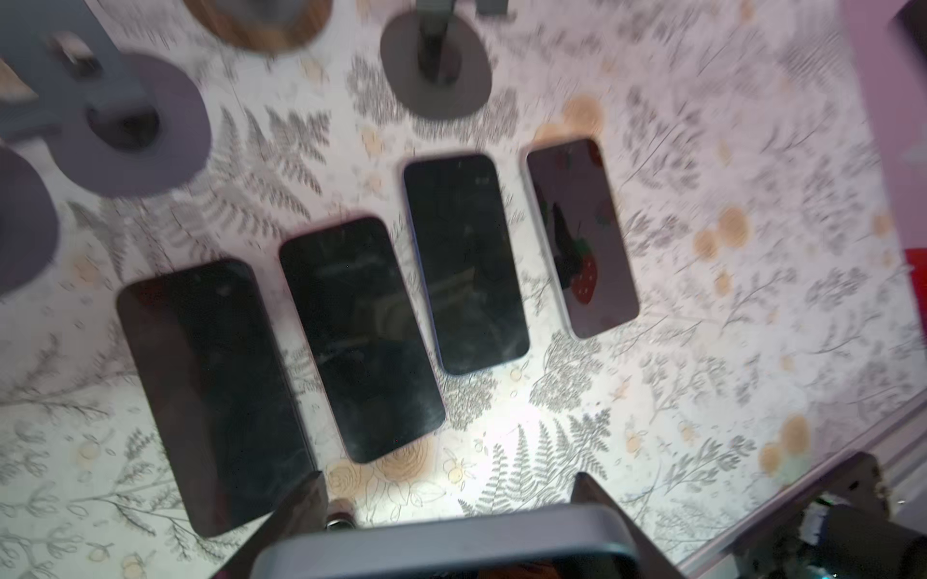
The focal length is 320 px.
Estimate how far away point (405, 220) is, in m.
0.235
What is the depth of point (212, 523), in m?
0.193
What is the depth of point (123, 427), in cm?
19.0
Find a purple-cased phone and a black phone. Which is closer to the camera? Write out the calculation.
Purple-cased phone: pixel (571, 187), depth ≈ 26.0 cm
Black phone: pixel (343, 274), depth ≈ 21.3 cm
Comparison: 21.3 < 26.0
Closer to the camera: black phone
